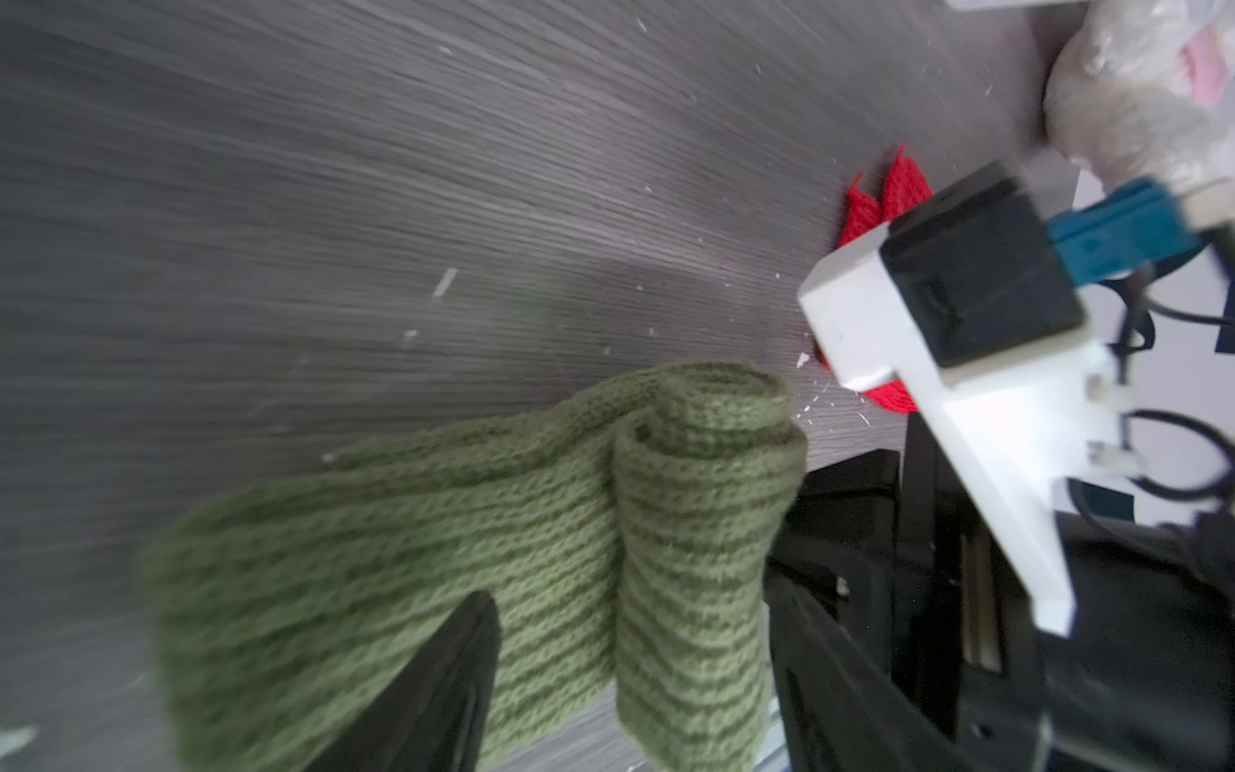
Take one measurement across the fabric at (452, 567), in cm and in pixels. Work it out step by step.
Physical size ≈ 13.9 cm
Endpoints: (144, 567), (761, 567)
Apparent size = 761 − 144 = 617 px
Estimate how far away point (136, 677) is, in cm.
9.8
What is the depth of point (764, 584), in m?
0.148
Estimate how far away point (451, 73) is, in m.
0.116
